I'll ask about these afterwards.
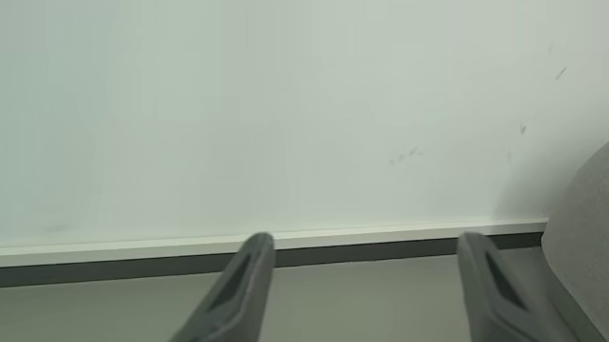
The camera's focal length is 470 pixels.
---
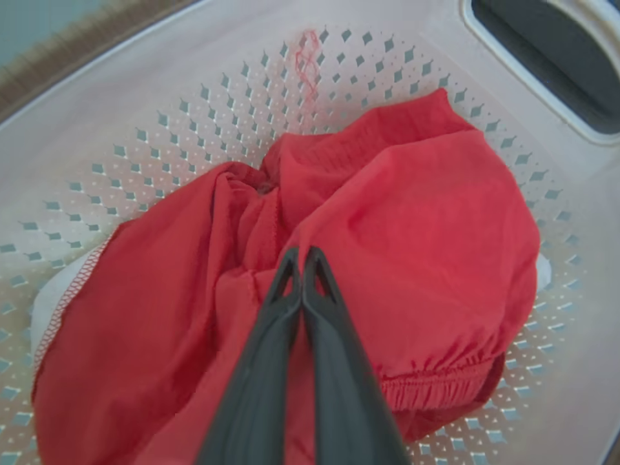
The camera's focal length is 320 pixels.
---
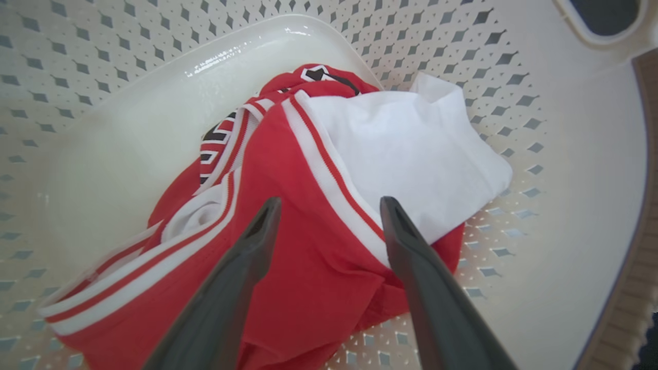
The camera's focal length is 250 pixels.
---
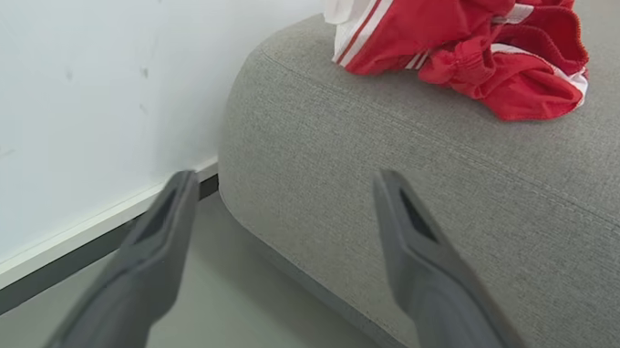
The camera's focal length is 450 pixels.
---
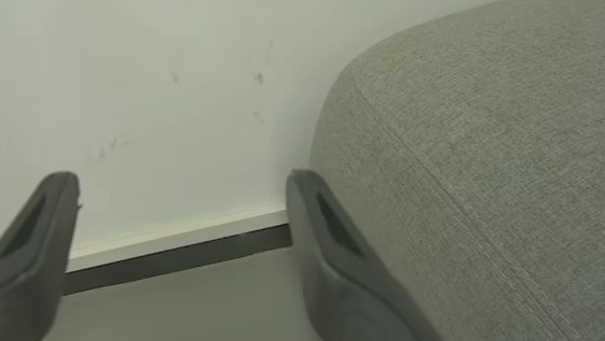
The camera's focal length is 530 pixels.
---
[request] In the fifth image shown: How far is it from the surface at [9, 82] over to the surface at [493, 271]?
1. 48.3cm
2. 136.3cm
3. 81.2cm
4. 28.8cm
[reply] 1.
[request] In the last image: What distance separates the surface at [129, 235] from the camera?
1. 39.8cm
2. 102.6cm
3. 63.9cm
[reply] 3.
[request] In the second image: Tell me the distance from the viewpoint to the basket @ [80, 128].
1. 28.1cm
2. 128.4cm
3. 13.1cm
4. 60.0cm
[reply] 3.
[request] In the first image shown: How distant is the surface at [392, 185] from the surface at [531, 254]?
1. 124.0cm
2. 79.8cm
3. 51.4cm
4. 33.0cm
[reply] 4.
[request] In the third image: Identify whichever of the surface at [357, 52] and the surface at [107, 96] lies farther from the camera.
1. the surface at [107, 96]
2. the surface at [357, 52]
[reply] 2.
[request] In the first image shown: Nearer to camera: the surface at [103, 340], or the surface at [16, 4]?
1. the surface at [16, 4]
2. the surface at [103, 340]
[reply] 1.
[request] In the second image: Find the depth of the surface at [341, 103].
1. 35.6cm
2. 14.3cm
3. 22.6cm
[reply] 3.
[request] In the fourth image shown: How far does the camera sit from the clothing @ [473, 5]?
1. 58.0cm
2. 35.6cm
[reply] 2.
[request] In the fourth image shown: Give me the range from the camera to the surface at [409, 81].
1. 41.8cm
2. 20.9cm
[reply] 1.
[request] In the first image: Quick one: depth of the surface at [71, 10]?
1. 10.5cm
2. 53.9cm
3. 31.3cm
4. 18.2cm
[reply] 2.
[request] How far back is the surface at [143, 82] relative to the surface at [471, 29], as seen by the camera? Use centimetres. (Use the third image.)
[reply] 2.2cm
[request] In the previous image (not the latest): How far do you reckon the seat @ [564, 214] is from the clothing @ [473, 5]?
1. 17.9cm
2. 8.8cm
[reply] 1.
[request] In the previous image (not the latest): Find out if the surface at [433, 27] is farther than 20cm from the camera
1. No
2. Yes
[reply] 2.
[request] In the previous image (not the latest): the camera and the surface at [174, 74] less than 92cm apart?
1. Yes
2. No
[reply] 1.
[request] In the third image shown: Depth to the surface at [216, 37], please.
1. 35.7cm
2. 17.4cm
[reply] 2.
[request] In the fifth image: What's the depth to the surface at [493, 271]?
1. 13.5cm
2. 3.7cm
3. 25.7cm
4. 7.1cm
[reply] 3.
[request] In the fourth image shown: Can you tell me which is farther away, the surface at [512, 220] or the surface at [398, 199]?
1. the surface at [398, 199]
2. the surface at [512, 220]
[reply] 2.
